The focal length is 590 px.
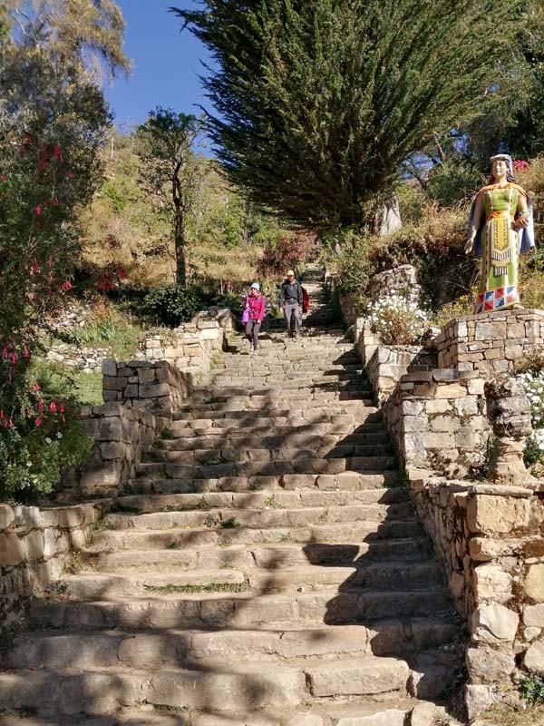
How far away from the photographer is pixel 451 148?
21328 millimetres

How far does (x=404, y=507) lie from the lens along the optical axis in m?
6.12

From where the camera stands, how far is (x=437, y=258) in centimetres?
1396

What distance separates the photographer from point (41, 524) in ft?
16.5

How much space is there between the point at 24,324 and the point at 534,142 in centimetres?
1734

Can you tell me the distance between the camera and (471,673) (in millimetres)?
3535

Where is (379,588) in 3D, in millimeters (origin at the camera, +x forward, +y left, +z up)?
(4883, -896, -1880)

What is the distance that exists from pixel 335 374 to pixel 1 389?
6.81 meters

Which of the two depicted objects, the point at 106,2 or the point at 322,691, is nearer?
the point at 322,691

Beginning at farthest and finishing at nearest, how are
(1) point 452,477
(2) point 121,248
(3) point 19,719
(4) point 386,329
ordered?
1. (2) point 121,248
2. (4) point 386,329
3. (1) point 452,477
4. (3) point 19,719

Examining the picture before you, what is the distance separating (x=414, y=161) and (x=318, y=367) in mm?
11433

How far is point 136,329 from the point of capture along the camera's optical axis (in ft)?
50.3

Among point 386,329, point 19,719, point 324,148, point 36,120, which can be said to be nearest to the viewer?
point 19,719

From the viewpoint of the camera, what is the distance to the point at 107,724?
365 cm

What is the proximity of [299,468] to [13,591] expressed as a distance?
3.59 meters

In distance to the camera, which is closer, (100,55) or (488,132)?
(488,132)

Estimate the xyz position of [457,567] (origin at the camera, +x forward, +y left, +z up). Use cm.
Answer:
(434, -137, -151)

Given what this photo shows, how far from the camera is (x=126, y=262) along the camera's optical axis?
802 inches

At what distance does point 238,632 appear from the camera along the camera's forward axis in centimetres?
430

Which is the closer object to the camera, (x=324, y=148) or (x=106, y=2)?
(x=324, y=148)

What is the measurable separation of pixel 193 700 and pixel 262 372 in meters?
7.99

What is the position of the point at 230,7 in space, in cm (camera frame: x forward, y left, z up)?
(1463, 103, 888)

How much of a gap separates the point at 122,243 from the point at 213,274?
383cm
